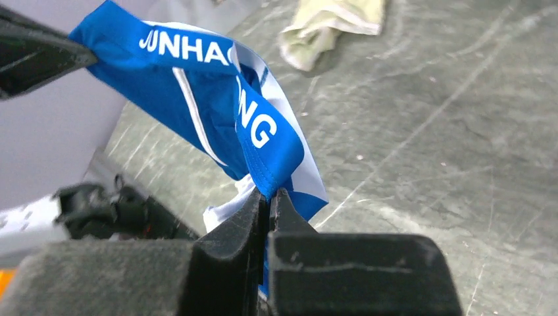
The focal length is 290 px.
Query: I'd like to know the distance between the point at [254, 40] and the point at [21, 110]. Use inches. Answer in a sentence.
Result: The distance of the point at [254, 40] from the point at [21, 110] is about 20.1 inches.
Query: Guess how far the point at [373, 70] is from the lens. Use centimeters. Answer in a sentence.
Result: From the lens, the point at [373, 70] is about 39.7 centimeters away.
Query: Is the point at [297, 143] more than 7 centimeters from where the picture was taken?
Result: yes
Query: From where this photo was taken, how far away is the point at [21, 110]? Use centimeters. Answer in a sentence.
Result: From where the picture was taken, the point at [21, 110] is about 59.0 centimeters away.
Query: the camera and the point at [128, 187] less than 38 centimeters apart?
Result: no
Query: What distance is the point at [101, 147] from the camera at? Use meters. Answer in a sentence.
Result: Measured from the camera, the point at [101, 147] is 0.735 meters away.
